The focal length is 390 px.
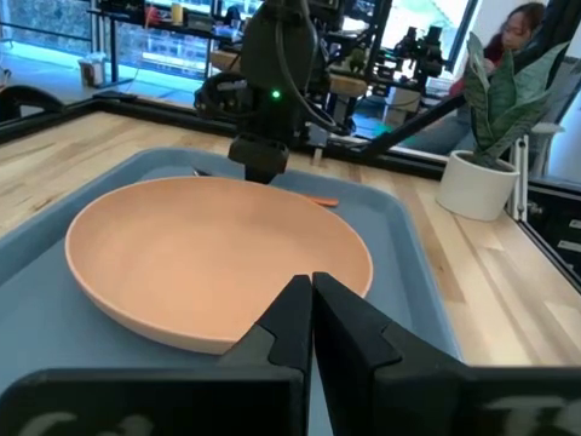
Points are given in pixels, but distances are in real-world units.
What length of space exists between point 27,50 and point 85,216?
4782 millimetres

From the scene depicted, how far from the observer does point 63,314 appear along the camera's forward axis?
26.6 centimetres

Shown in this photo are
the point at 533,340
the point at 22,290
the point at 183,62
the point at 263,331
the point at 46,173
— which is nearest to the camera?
the point at 263,331

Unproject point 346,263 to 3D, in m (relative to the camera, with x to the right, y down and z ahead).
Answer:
(0.049, 0.040, 0.346)

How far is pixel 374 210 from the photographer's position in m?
0.52

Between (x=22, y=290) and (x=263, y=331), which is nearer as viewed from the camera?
(x=263, y=331)

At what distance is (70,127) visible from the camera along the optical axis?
60.5cm

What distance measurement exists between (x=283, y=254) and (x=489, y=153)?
1.165 ft

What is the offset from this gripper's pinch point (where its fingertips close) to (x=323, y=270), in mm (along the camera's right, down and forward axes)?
(25, 28, 252)

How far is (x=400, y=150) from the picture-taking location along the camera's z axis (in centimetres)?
71.5

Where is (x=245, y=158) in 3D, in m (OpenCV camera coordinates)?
(-0.044, -0.058, 0.381)

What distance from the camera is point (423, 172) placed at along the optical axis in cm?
69.2

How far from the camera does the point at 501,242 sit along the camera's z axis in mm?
512

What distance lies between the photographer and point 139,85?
11.422ft

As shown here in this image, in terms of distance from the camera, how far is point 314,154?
68.4 cm

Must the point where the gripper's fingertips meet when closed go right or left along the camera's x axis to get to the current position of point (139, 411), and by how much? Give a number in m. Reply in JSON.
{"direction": "left", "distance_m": 0.019}

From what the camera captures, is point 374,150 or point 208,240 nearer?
point 208,240

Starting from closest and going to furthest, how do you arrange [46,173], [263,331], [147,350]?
[263,331], [147,350], [46,173]

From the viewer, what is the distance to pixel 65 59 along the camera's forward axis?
3.93 m

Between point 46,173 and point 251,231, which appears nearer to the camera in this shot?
point 251,231

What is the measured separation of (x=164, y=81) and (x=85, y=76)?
0.69 metres

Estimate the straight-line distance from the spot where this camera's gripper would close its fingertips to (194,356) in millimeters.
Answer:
177

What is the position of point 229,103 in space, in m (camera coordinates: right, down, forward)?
(-0.064, -0.119, 0.408)

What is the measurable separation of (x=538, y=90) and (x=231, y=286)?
0.48 metres

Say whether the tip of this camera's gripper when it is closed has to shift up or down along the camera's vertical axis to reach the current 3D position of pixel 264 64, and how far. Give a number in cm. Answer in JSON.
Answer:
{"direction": "up", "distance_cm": 14.6}

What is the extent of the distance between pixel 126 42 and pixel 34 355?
4.15 meters

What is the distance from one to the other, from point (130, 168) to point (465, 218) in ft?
1.49
